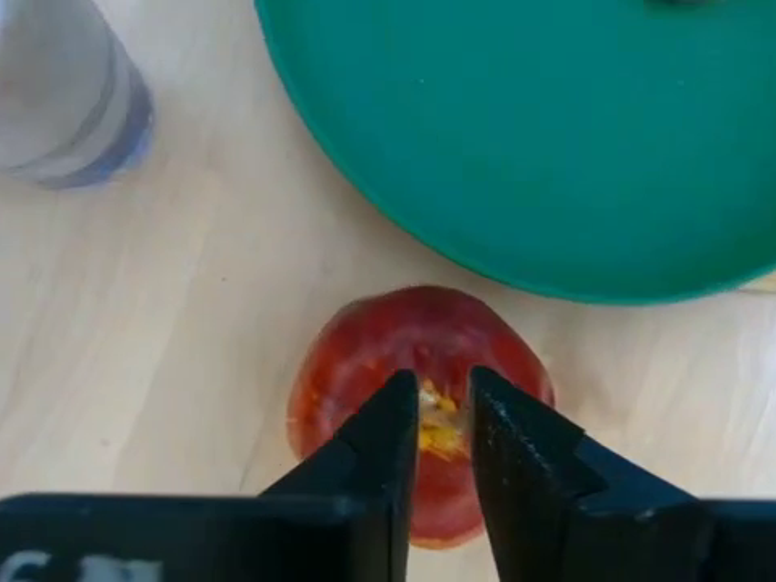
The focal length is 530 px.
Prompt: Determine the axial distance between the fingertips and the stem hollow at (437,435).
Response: 2.1 cm

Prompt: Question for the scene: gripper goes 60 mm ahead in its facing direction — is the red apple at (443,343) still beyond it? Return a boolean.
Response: false

